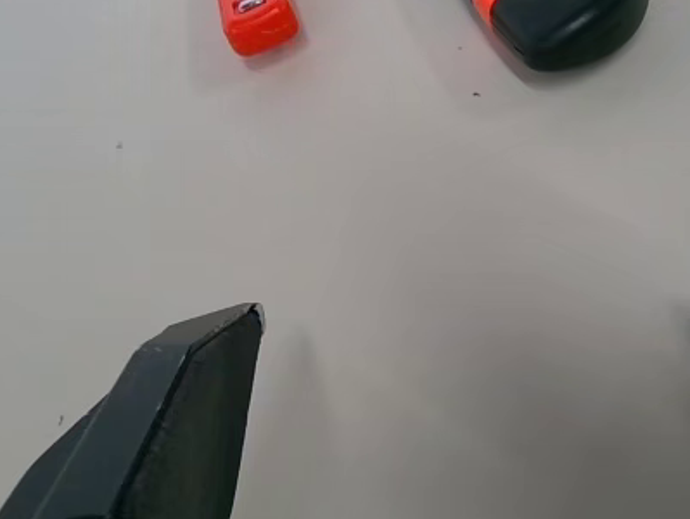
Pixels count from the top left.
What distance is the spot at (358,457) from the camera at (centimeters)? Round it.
11

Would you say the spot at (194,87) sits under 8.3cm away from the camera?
no

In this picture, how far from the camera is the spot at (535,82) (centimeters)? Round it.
14

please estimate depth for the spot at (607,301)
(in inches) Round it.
4

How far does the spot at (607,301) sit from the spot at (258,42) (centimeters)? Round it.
11

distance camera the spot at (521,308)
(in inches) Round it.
4

